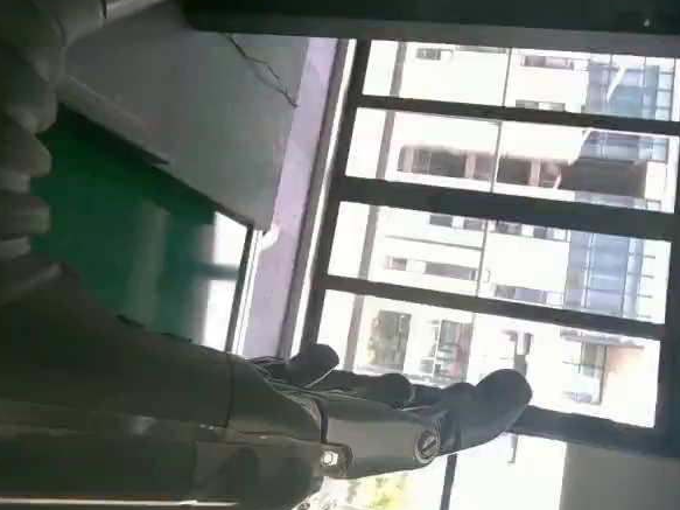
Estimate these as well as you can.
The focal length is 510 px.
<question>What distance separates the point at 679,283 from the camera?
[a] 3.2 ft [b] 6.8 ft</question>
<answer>b</answer>
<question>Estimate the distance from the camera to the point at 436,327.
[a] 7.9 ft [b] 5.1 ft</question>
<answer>a</answer>
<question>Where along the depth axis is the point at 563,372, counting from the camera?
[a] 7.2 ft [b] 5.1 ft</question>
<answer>a</answer>
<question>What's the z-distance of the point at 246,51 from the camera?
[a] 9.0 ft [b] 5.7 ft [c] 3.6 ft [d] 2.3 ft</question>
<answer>d</answer>
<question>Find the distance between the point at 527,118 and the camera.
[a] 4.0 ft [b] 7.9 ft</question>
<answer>b</answer>
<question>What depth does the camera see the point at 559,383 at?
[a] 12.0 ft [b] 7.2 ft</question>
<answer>b</answer>
